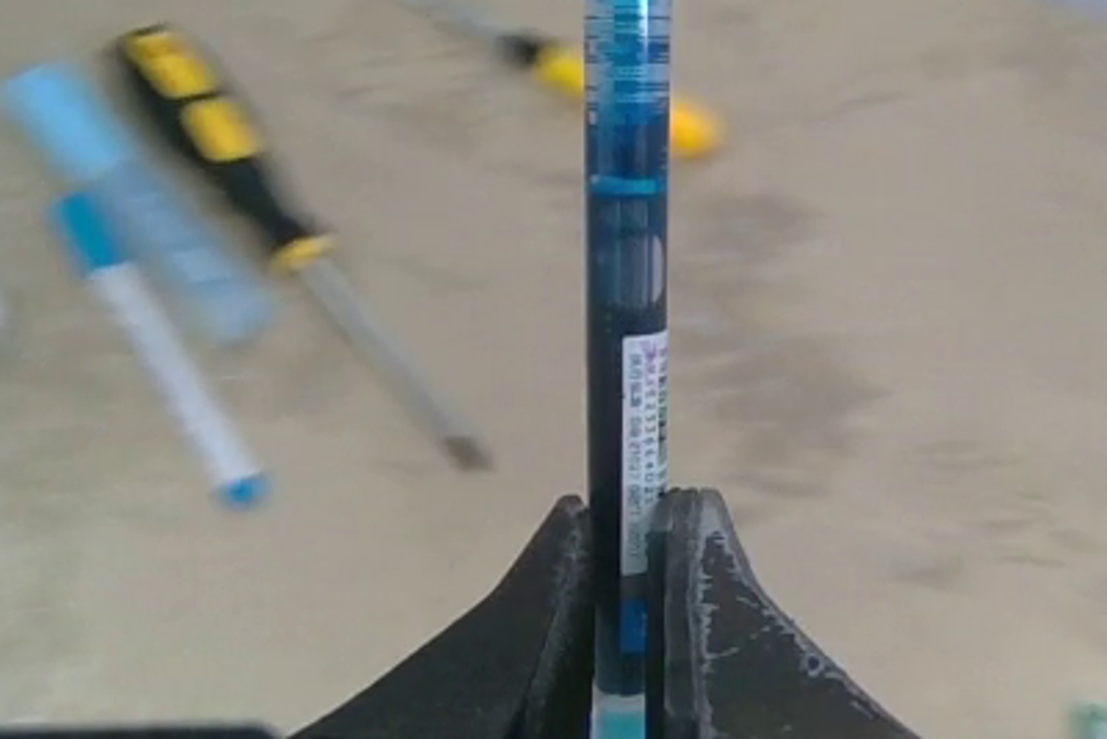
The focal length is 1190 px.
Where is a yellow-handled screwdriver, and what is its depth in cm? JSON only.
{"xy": [189, 106], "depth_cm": 41.8}
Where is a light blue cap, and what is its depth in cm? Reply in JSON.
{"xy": [59, 114], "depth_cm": 40.6}
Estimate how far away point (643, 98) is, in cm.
13.1
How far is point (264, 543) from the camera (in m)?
0.396
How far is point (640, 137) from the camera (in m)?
0.131
